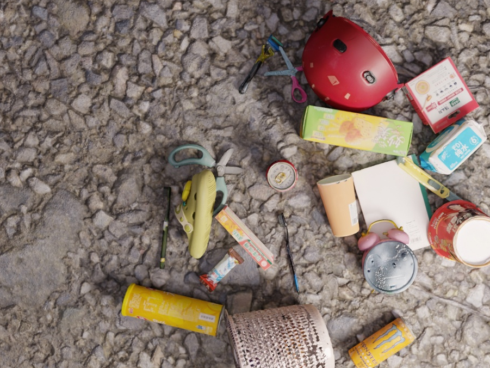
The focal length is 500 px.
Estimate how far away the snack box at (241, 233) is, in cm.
107.9
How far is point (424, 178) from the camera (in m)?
1.091
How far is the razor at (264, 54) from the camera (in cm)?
108.8
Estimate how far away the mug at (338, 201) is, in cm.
108.1
